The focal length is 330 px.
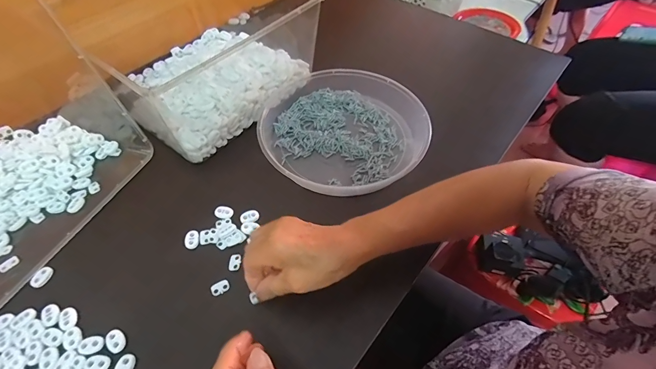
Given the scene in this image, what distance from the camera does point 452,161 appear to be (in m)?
0.93

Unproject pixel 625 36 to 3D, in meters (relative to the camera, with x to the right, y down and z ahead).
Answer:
(0.920, -0.457, 1.030)

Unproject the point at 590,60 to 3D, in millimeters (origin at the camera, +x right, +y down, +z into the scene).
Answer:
(830, -391, 1054)

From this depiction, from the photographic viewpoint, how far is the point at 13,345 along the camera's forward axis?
32.2 cm

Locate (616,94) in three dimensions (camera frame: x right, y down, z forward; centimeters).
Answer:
(73.5, -22.9, 85.0)

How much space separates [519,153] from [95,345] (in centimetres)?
155.1

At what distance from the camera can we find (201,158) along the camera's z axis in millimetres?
460

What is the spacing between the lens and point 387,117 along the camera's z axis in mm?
518

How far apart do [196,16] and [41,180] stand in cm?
41.7

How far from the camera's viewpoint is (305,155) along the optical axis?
0.47 metres

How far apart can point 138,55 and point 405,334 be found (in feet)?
2.23

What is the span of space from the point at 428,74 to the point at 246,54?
48.0 centimetres

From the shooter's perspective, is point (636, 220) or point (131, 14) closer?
point (636, 220)

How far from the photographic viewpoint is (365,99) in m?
0.55

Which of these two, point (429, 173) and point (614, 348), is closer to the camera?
point (614, 348)

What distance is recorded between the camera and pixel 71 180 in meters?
0.44

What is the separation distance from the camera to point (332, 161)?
0.47 metres

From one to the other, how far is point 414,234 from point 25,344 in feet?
1.28

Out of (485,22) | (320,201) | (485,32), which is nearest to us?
(320,201)

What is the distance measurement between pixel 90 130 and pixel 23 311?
254mm

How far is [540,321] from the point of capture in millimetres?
658

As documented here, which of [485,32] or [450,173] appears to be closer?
[485,32]

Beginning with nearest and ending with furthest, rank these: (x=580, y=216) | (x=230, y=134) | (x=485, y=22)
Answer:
(x=580, y=216) → (x=230, y=134) → (x=485, y=22)
